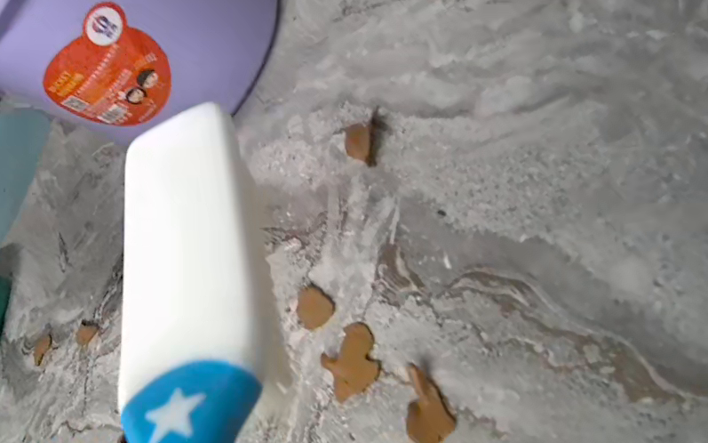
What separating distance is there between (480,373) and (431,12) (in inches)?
7.02

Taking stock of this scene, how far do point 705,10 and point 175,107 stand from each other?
0.260m

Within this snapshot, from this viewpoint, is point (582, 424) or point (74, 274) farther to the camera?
point (74, 274)

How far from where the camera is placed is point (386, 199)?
31.6cm

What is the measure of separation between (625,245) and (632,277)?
0.037ft

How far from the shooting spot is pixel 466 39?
0.324 m

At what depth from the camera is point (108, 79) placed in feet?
1.107

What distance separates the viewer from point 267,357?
118 mm

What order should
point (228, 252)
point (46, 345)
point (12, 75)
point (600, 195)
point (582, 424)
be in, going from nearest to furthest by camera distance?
point (228, 252) < point (582, 424) < point (600, 195) < point (12, 75) < point (46, 345)

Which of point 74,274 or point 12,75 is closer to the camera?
point 12,75

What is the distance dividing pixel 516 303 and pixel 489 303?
1.0 cm

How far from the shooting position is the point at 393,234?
12.05 inches

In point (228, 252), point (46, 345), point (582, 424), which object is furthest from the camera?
point (46, 345)

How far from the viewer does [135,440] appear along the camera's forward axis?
10.2 cm

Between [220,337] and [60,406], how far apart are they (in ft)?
1.256

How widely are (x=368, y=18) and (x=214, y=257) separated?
0.878 ft

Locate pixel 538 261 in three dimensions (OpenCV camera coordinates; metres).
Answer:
(0.067, 0.015, 0.265)

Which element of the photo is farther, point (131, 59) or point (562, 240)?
point (131, 59)

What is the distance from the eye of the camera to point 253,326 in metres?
0.120

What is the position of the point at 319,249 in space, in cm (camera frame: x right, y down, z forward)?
(-2.1, 1.4, 32.9)

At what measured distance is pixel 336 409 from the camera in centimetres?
28.9

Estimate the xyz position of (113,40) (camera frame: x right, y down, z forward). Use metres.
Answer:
(-0.137, -0.098, 0.323)

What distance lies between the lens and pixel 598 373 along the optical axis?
0.787 ft
